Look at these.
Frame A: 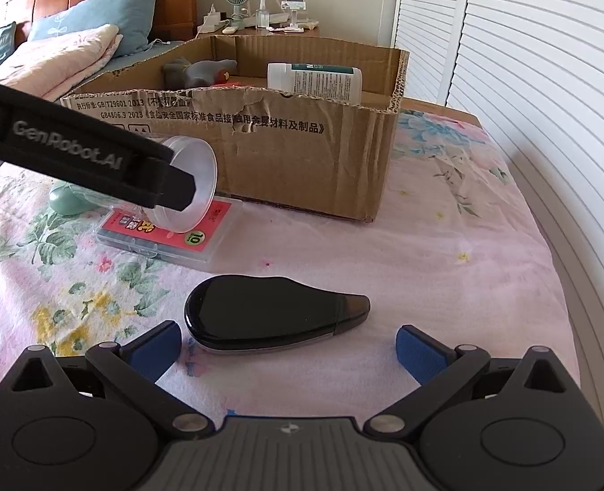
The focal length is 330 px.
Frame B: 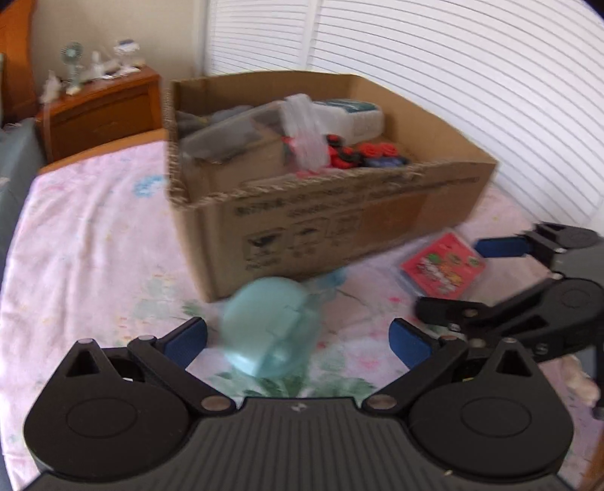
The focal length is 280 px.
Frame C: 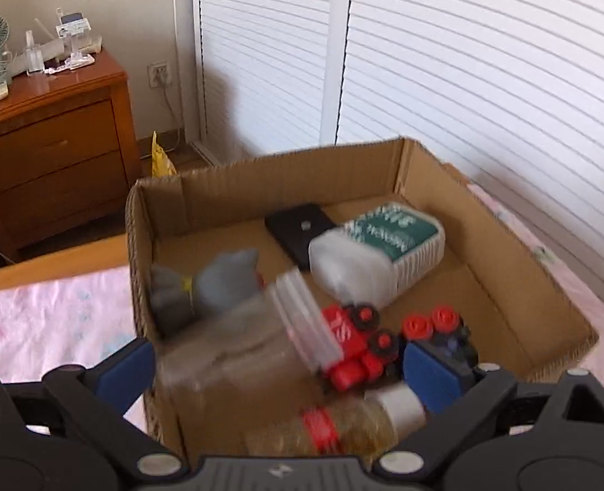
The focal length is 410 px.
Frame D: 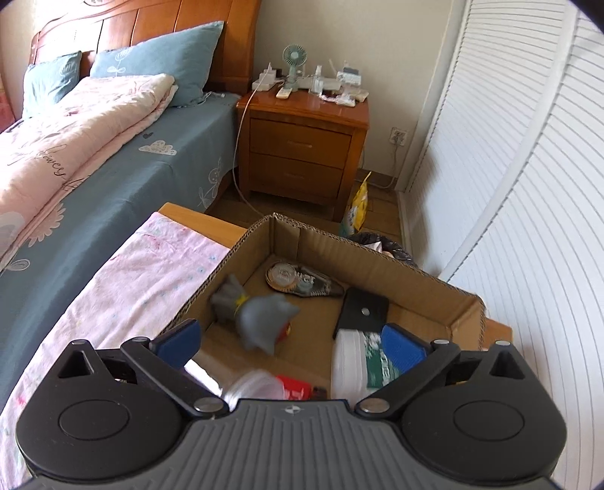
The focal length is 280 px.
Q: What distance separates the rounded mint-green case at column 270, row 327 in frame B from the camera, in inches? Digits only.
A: 5.3
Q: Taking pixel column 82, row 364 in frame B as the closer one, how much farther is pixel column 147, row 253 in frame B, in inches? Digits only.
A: 4.5
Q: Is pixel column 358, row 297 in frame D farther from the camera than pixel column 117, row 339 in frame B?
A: Yes.
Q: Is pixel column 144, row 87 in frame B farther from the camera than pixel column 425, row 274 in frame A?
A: Yes.
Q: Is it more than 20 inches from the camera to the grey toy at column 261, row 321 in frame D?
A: No.
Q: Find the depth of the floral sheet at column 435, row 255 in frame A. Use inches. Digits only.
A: 7.6
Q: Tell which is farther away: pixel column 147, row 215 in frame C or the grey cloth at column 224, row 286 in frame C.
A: pixel column 147, row 215 in frame C
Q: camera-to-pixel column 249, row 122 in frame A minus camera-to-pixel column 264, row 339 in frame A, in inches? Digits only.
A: 1.7
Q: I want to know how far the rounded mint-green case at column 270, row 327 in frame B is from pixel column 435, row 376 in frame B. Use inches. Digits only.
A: 3.3
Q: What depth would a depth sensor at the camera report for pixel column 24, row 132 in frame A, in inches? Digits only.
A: 2.4
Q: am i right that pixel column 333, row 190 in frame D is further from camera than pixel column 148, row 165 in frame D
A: Yes.
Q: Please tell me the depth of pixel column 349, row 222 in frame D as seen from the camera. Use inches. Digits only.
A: 39.6
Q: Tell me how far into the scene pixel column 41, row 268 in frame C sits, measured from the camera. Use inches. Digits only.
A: 12.5
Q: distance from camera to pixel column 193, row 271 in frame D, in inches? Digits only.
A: 12.9
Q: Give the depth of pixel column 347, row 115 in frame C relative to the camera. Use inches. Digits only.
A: 29.7
